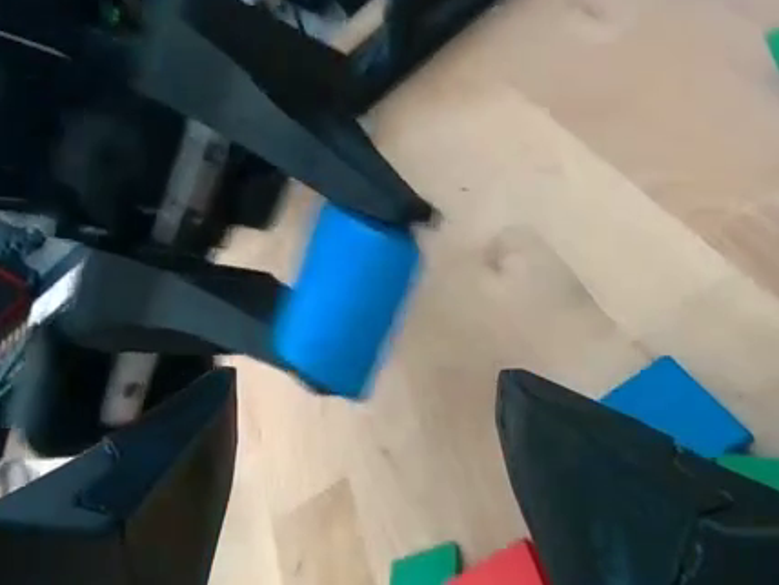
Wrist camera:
Query: Need the block's length. In inches, please.
Result: It measures roughly 1.3 in.
Query: the block, width
In inches, please.
Result: 0.7 in, roughly.
